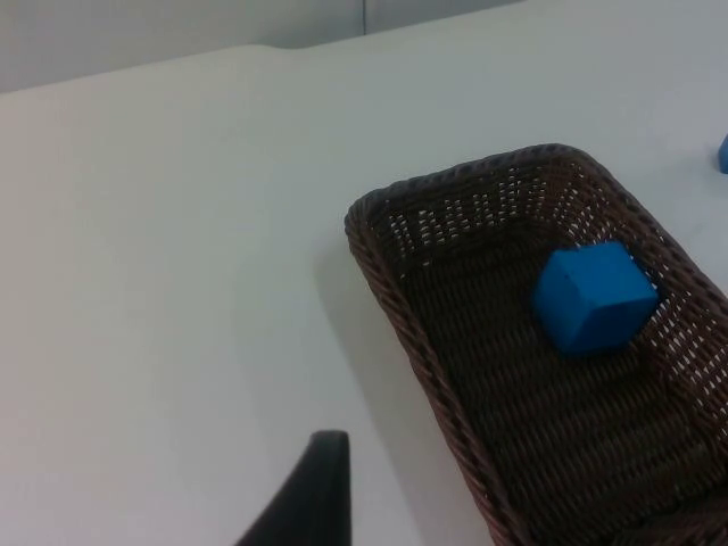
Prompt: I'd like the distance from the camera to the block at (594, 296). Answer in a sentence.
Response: Looking through the camera, the block at (594, 296) is about 43.1 cm away.

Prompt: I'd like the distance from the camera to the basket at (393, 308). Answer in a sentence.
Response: Looking through the camera, the basket at (393, 308) is about 42.4 cm away.

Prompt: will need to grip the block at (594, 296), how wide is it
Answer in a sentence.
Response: A gripper closing on the block at (594, 296) needs an opening of about 7.2 cm.

